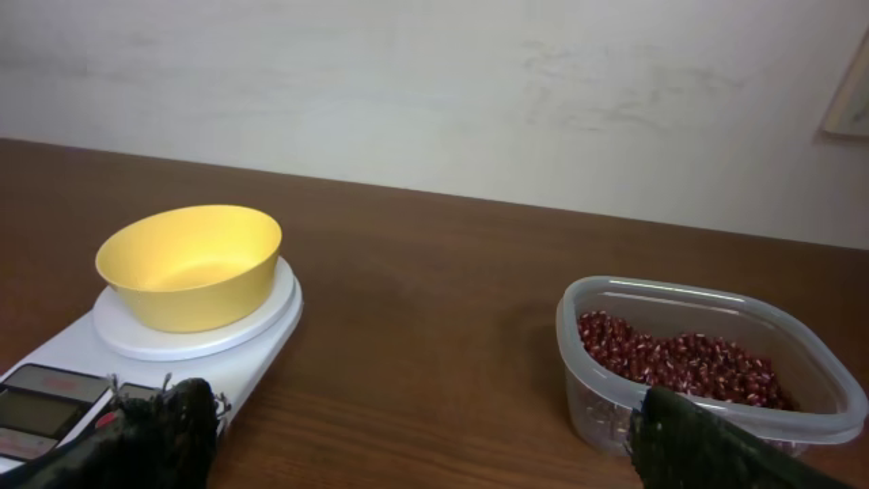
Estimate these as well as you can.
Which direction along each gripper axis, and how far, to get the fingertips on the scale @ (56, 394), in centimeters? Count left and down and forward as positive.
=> [23.4, 12.7, 13.4]
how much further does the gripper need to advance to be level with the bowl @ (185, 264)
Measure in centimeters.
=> 24.6
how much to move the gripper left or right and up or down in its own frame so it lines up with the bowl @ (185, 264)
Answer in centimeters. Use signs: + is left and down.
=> [20.3, 9.3]
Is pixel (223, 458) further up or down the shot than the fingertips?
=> down
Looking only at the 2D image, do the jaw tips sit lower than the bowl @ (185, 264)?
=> yes
